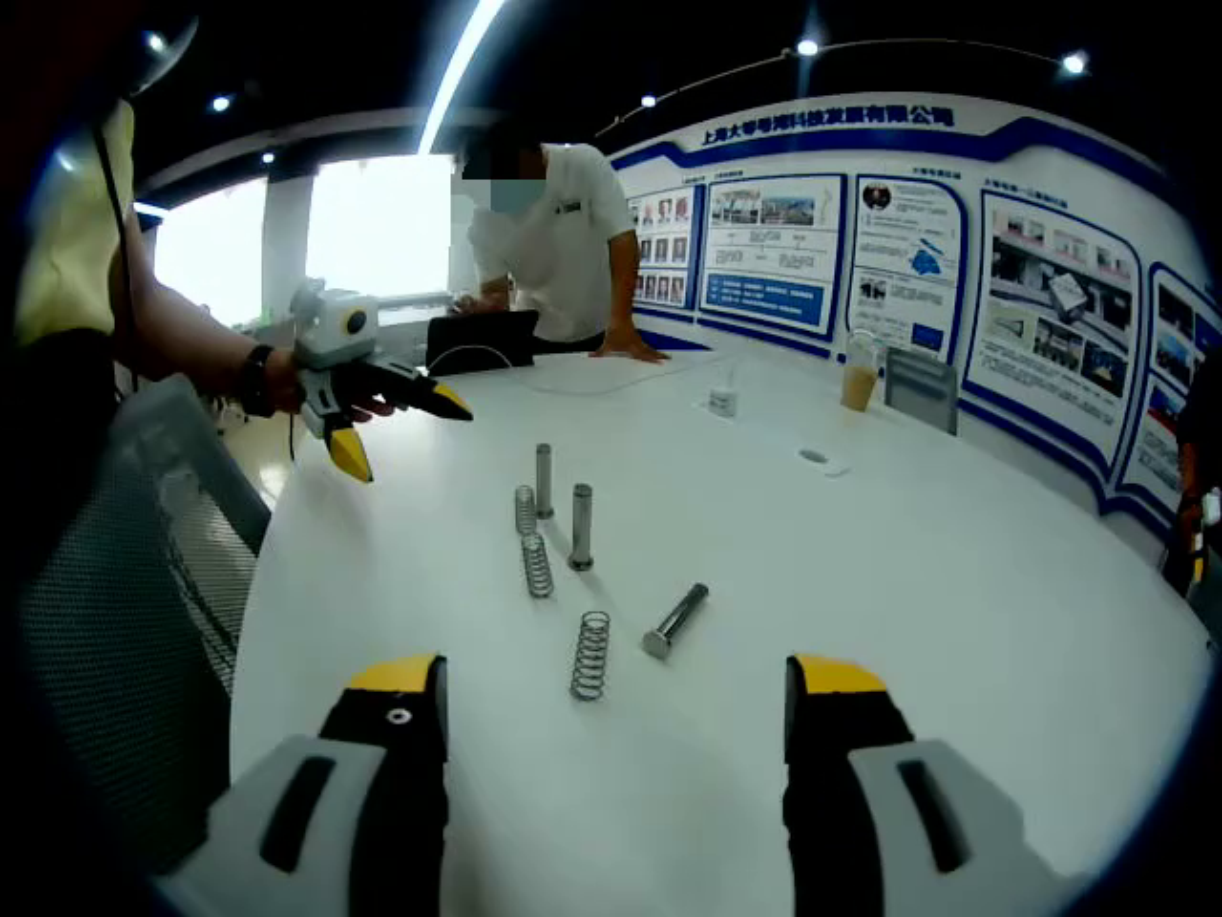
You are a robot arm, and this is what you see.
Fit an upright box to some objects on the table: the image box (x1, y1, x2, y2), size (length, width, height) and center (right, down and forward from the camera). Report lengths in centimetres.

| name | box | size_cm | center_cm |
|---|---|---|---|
| metal pin | [642, 583, 708, 659] | [5.7, 1.3, 1.6] | [3.8, 9.1, 21.4] |

